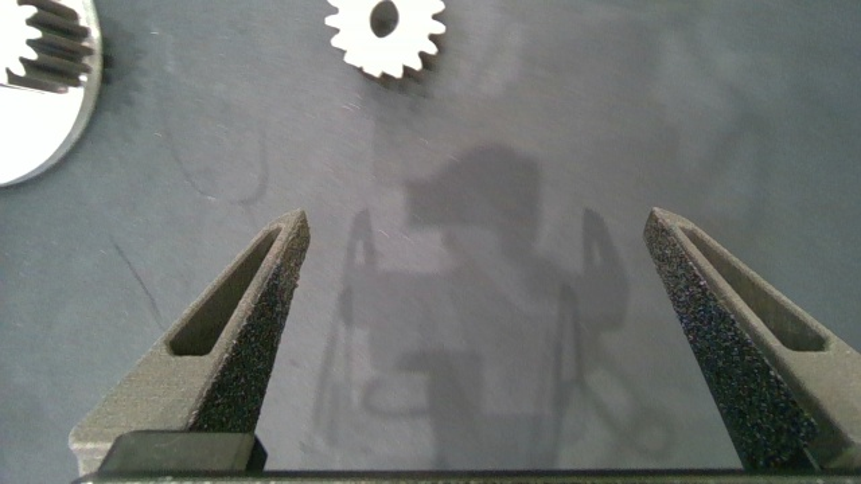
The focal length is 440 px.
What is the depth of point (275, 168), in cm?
20.2
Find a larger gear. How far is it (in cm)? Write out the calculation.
Pixel: (378, 53)
Endpoints: (332, 38), (428, 38)
Size in pixels = 428 − 332 = 96 px
True size ≈ 3.8 cm
Distance from the camera = focal length × true size / size in pixels = 440 × 3.8 / 96 = 17.4 cm
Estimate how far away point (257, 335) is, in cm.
9.0
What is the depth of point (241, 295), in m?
0.09
